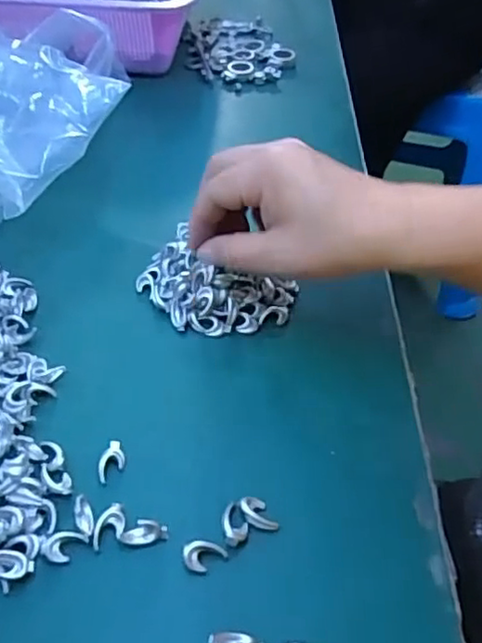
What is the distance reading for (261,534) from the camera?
0.988ft

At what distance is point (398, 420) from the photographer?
0.350 metres

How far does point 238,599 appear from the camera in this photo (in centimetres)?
28.1

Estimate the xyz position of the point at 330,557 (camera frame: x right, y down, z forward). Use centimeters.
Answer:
(4.0, 10.5, 29.6)

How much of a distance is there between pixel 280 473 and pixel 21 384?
0.144m

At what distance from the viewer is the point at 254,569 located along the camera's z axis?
0.291 m

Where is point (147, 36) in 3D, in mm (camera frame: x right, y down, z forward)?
(-85, -258, 552)

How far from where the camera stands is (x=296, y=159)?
31.6 centimetres

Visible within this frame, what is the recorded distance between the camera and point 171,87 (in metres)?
0.592

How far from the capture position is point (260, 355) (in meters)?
0.378

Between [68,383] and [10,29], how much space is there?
1.230 feet

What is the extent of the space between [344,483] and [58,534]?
138 mm

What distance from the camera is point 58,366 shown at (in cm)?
35.7

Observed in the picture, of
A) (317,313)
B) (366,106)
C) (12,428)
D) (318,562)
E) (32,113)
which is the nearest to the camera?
(318,562)

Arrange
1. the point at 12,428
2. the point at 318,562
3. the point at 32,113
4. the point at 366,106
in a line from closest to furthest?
the point at 318,562 → the point at 12,428 → the point at 32,113 → the point at 366,106

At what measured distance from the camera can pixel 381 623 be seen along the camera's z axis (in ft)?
0.913

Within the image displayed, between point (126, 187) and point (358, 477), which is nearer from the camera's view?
point (358, 477)

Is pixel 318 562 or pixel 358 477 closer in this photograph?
pixel 318 562

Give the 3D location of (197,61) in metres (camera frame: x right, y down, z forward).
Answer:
(-0.044, -0.267, 0.630)

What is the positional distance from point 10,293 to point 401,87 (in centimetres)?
96.4

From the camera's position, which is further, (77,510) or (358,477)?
(358,477)

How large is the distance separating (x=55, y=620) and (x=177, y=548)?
0.058 m

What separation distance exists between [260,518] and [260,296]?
14.1cm
